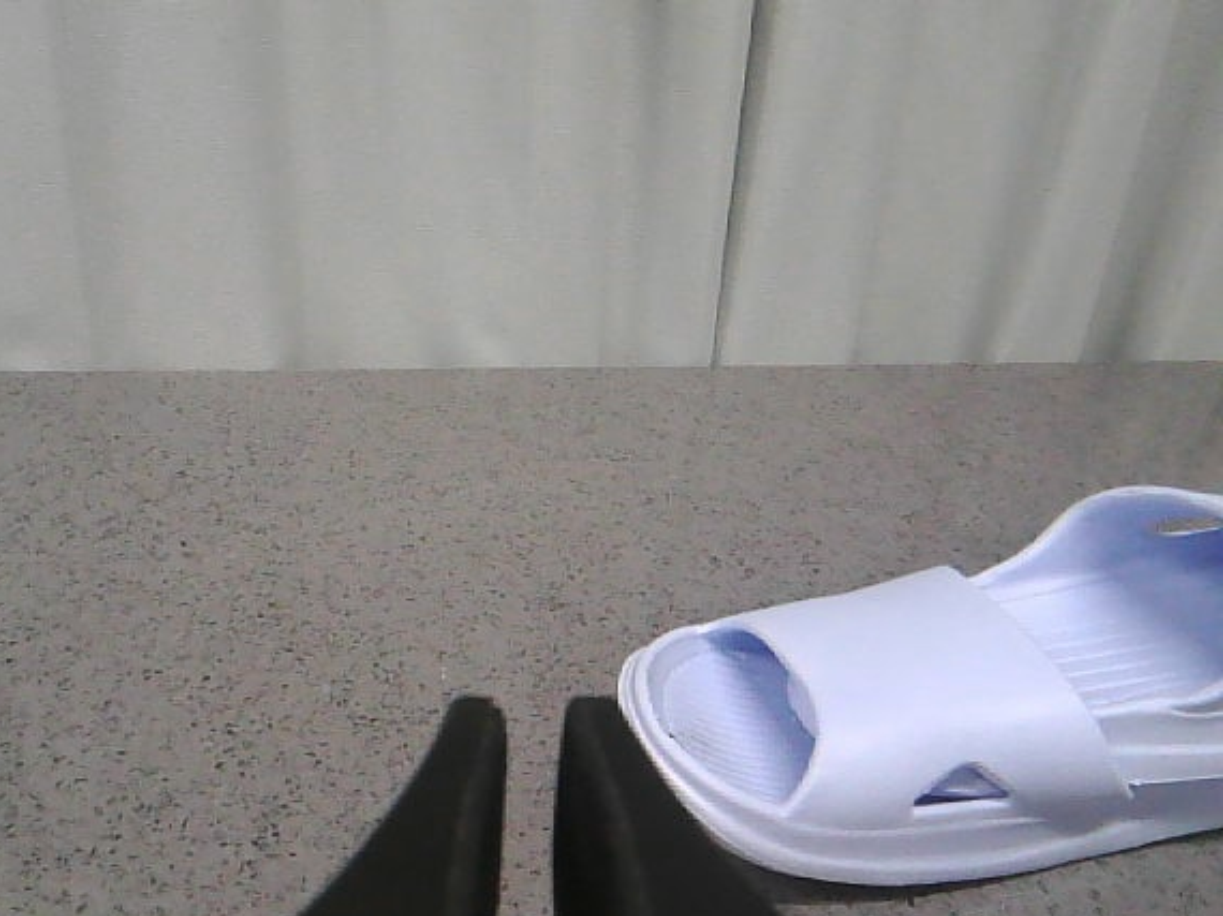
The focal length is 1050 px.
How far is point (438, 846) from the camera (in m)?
0.08
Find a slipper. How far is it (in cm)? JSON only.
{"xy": [930, 728], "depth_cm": 28.4}
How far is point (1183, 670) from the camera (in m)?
0.35
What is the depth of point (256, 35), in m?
0.51
